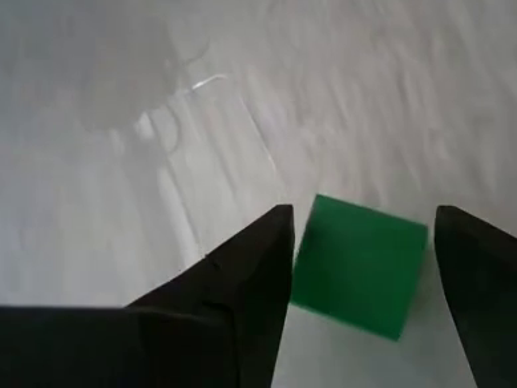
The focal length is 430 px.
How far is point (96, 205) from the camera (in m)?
0.163
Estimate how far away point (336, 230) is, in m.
0.113
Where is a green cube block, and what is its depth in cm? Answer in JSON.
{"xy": [359, 257], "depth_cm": 11.0}
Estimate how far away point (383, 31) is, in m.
0.163
